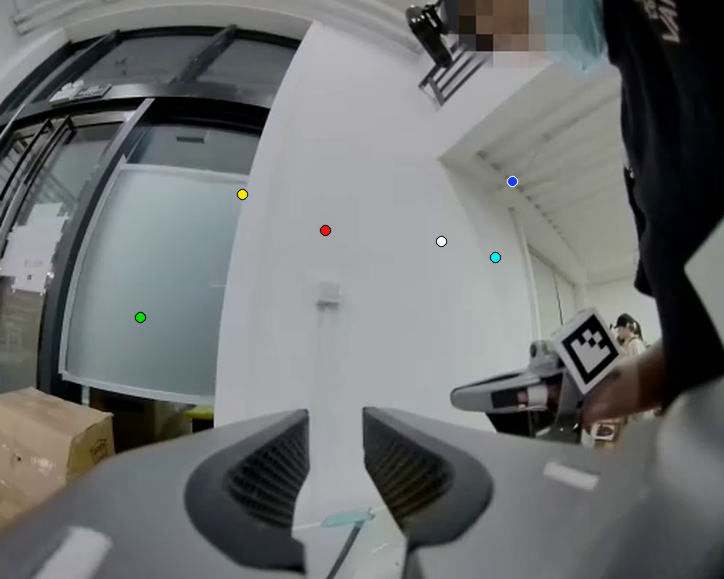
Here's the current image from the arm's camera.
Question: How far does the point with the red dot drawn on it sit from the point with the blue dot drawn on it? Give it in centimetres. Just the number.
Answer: 230.9

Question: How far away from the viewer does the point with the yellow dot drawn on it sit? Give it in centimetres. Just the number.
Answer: 107.5

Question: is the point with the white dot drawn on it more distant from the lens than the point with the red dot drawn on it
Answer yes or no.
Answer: yes

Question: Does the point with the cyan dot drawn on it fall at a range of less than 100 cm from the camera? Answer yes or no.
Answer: no

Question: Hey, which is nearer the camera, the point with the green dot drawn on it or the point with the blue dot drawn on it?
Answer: point with the green dot drawn on it

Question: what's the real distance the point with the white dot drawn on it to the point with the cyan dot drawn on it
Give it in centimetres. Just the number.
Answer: 69.6

